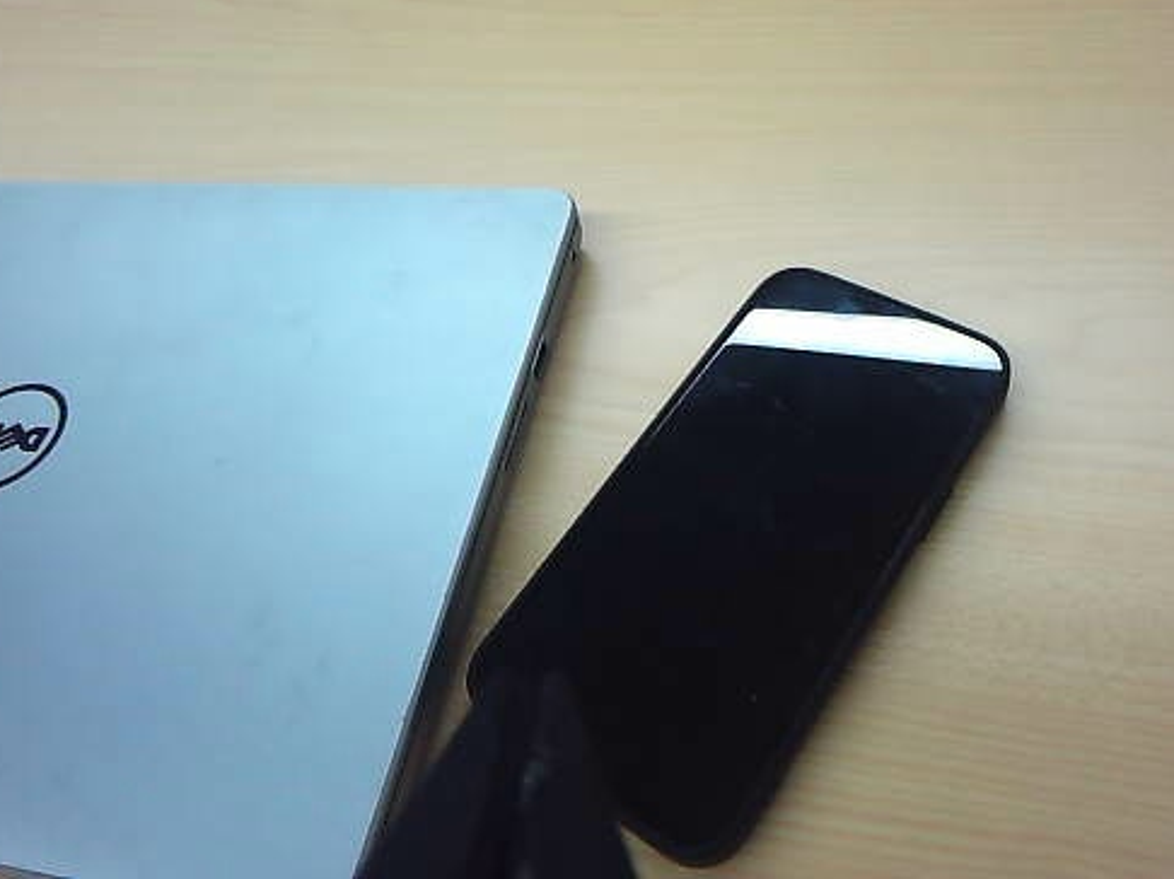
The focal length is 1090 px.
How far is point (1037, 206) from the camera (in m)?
0.361
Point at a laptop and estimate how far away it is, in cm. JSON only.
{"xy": [182, 433], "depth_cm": 33.2}
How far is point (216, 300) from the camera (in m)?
0.369
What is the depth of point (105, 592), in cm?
30.0
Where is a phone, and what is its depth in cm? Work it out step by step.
Location: (708, 595)
Endpoints: (630, 452), (866, 624)
Span in pixels = √((866 - 630)² + (624 - 452)²) = 292 px
Actual span ≈ 8.0 cm
Depth = focal length × actual span / span in pixels = 1090 × 8.0 / 292 = 29.9 cm
